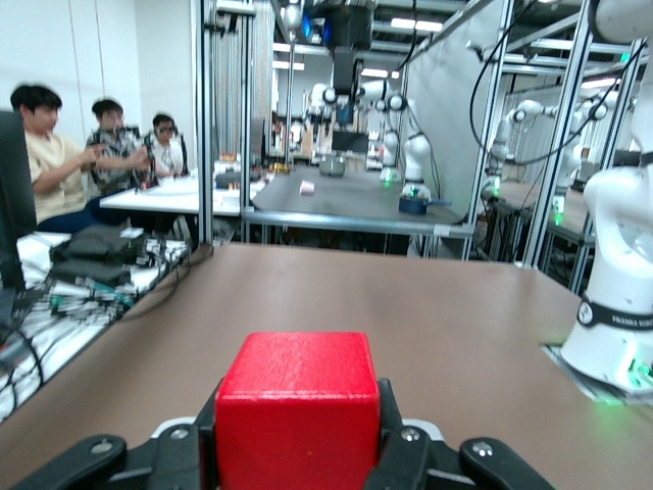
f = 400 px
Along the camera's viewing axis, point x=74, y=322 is 33.8 inches out.
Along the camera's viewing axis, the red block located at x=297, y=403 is 4.9 inches out.
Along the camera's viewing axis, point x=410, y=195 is 100.4 inches out.
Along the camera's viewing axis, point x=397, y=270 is 53.0 inches out.
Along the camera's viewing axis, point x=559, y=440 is 23.9 inches out.
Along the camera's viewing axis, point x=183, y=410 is 24.1 inches out.
